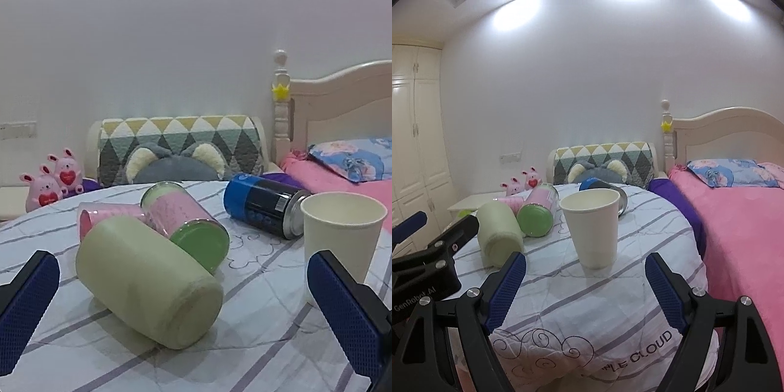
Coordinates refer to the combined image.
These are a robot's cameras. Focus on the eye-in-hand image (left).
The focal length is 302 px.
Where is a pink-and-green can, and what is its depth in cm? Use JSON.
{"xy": [186, 231], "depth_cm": 26.9}
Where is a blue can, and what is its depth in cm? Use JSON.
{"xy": [264, 204], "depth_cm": 35.8}
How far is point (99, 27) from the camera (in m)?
1.235
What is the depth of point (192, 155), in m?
1.104
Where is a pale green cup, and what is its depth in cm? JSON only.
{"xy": [147, 294], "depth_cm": 18.3}
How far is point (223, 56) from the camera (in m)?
1.285
